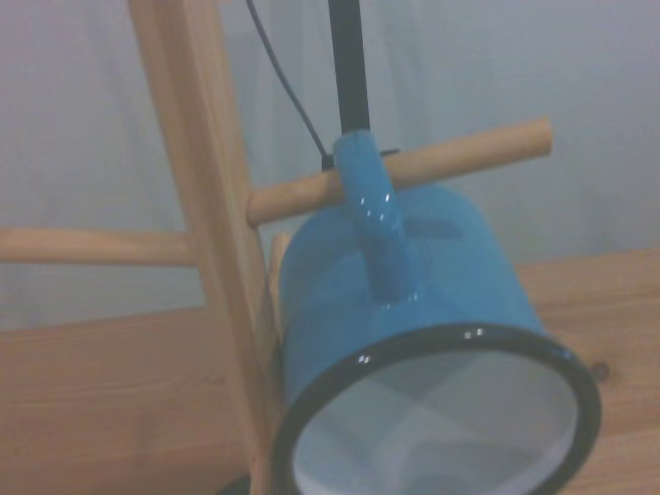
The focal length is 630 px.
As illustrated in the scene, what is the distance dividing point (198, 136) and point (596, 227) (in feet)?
2.541

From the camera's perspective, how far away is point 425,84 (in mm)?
722

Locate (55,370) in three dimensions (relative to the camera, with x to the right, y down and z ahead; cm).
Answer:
(-18.9, 8.3, 44.3)

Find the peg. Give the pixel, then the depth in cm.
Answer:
(465, 152), 15.9 cm

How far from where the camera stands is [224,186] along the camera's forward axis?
6.26 inches

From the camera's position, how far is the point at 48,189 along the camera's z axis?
30.07 inches

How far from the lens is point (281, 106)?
2.370 feet

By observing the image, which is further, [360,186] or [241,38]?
[241,38]

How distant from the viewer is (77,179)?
0.760 meters

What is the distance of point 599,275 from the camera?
47.6 cm

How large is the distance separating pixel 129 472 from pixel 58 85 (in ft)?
1.597

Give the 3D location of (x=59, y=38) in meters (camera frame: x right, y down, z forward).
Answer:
(-0.283, -0.224, 0.674)

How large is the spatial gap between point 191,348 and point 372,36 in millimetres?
416

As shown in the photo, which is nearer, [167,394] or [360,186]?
[360,186]

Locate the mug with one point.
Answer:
(411, 299)

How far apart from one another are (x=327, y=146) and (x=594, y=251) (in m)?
0.385

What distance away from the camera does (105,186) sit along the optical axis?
765 mm

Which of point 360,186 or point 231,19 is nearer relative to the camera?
point 360,186

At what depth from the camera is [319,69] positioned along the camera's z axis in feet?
2.312
